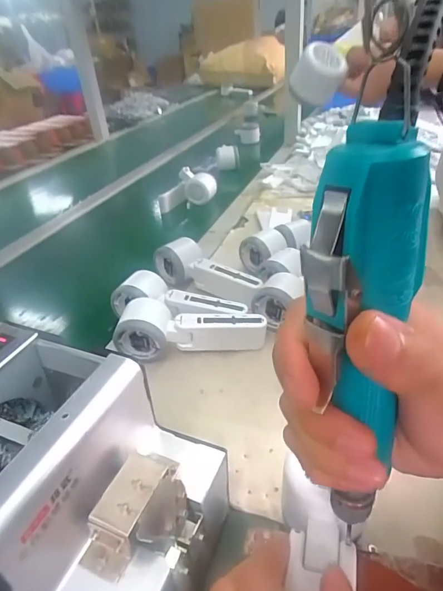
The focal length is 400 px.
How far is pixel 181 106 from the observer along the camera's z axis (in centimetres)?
190.8

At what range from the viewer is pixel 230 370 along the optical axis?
44.1cm

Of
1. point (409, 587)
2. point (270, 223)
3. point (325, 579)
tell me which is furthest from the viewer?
point (270, 223)

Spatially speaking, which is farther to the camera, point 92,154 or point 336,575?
point 92,154

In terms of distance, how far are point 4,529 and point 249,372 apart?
0.946ft

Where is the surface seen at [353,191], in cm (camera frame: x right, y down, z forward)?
(4.2, -3.3, 12.7)

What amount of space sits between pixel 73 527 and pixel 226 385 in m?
0.217

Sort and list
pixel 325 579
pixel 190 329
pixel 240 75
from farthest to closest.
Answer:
pixel 240 75 → pixel 190 329 → pixel 325 579

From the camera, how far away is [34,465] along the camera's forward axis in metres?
0.197

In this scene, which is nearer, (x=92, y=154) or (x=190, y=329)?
(x=190, y=329)

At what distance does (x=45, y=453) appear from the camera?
0.665 feet

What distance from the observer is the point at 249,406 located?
0.398 metres

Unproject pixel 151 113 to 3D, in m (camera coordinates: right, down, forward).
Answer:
(-0.305, -0.795, 1.759)

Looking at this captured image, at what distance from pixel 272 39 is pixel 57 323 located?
5.677ft

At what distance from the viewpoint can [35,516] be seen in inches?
7.51

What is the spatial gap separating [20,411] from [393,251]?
0.890 feet

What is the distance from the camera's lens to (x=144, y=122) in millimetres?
1749

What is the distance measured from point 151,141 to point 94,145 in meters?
0.313

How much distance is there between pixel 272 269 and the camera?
0.519 m

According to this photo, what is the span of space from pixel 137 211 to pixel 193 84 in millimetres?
1445

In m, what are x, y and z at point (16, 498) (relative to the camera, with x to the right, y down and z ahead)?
(-0.094, 0.093, 0.185)

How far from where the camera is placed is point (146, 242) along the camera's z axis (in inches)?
56.84

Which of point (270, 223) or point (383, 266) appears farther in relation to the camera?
point (270, 223)
